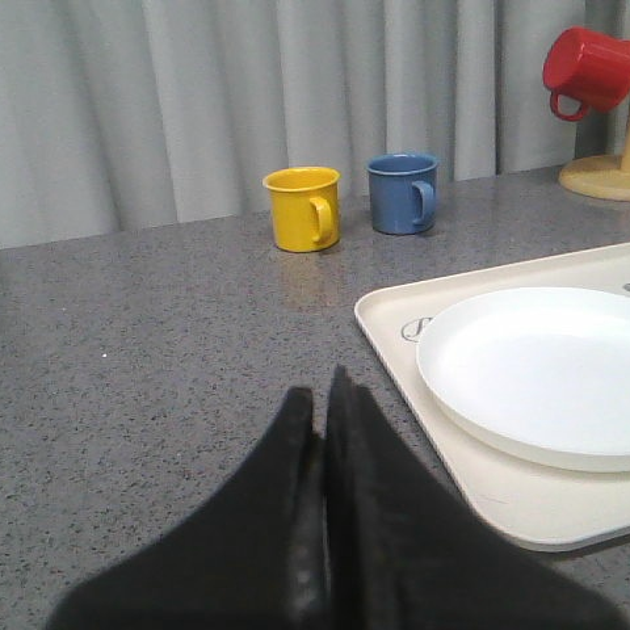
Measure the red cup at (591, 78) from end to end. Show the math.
Physical size ≈ 8.9 cm
Endpoints: (545, 65), (628, 89)
Size in pixels = √((628 - 545)² + (89 - 65)²) = 86 px
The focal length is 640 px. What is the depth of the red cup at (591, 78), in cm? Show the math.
Depth = focal length · physical size / size in pixels = 640 · 8.9 / 86 = 66.2 cm
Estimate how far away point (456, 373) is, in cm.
42.1
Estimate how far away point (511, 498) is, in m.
0.323
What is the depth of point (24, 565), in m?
0.313
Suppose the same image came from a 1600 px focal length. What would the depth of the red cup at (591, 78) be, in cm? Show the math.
Depth = focal length · physical size / size in pixels = 1600 · 8.9 / 86 = 165.6 cm
